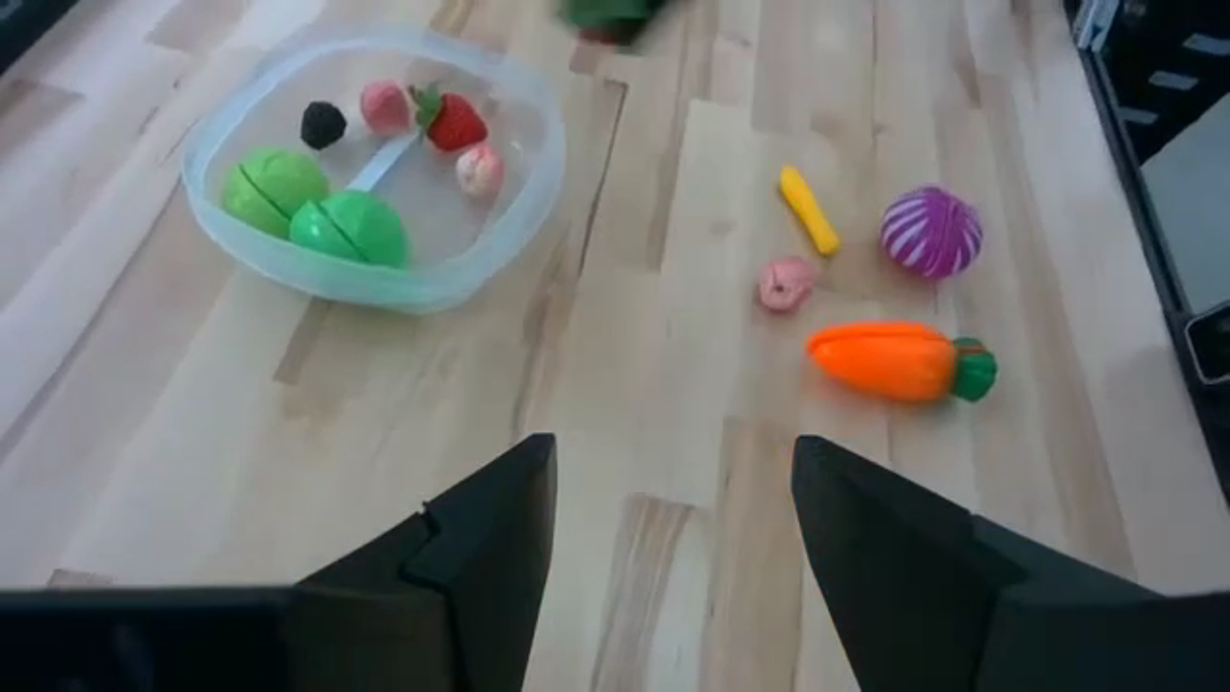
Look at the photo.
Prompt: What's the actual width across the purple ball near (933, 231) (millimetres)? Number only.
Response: 56

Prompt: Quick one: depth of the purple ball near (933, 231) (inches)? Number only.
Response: 13.6

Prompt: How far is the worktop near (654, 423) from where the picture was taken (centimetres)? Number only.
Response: 30.7

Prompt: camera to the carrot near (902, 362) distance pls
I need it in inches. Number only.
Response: 12.0

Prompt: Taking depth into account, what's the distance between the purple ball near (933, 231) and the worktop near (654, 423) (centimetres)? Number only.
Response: 19.2

